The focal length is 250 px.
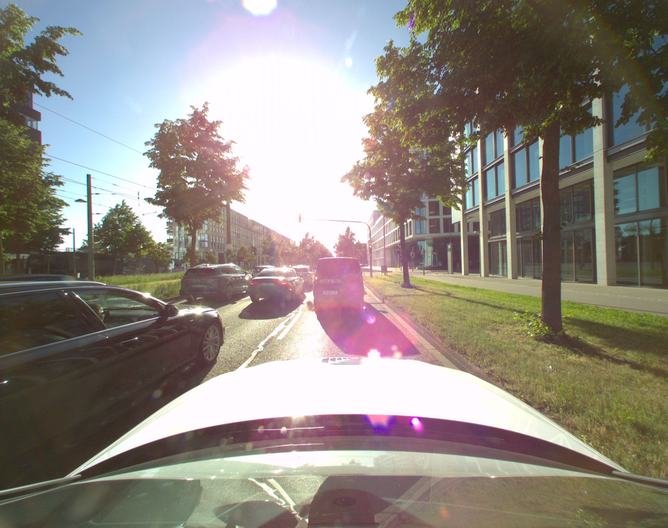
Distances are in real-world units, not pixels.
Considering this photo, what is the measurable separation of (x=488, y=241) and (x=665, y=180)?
1202 cm

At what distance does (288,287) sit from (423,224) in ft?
147

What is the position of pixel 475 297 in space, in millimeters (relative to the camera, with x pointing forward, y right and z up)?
(9624, 5262, -1345)

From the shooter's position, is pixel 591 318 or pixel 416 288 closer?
pixel 591 318

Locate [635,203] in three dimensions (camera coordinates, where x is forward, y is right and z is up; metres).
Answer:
(13.84, 16.41, 3.24)

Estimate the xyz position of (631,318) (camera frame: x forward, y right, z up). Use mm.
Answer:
(6458, 7575, -1417)

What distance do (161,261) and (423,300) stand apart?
48542mm

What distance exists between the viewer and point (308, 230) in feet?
233

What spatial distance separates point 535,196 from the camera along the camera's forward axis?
20.5m

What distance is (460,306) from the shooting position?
7747 mm

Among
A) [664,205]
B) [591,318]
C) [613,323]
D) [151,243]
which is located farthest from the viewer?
[151,243]

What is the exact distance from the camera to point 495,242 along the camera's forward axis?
95.9 feet

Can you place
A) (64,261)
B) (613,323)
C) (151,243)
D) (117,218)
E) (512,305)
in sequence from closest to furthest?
(613,323) → (512,305) → (151,243) → (64,261) → (117,218)

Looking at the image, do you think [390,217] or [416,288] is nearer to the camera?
[416,288]

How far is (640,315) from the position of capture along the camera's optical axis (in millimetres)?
6708

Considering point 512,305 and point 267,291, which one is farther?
point 267,291

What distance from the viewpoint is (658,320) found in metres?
6.22

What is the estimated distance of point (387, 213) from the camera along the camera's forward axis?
591 inches

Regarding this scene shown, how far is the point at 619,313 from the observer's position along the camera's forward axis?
22.1 feet

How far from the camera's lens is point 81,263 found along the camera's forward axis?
3227cm

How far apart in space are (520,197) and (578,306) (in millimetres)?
16013

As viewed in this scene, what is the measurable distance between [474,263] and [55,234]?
62282 millimetres

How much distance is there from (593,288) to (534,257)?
9.57m
